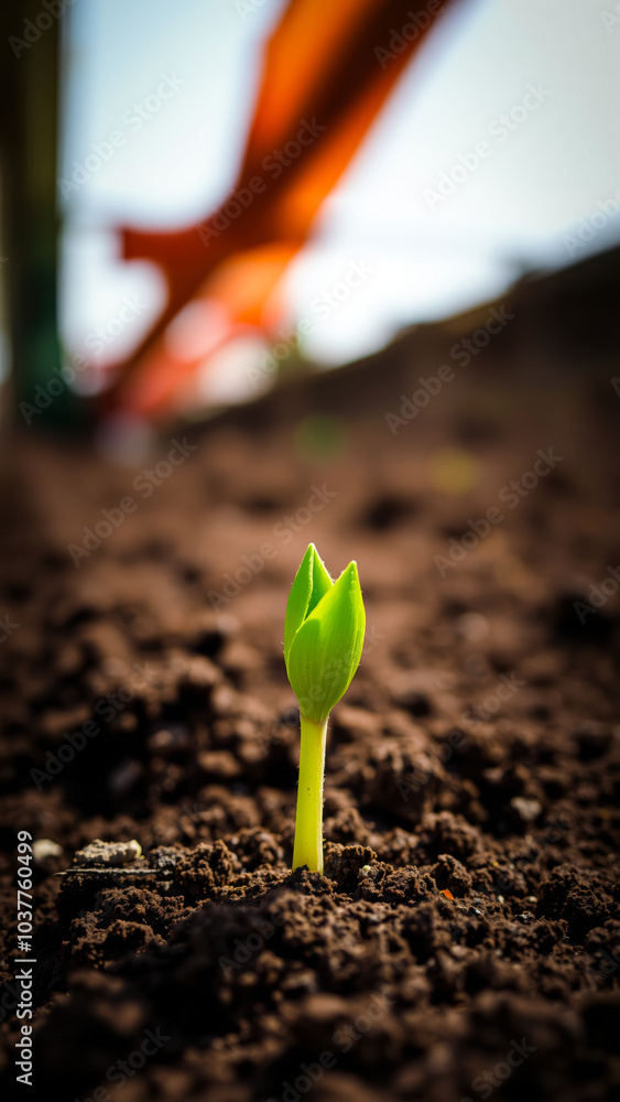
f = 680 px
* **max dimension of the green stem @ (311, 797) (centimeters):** 2.5
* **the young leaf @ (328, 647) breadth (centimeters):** 1.1
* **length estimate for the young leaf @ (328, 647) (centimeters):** 2.5
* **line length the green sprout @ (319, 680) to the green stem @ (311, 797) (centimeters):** 2.0
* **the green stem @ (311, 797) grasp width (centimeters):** 0.4
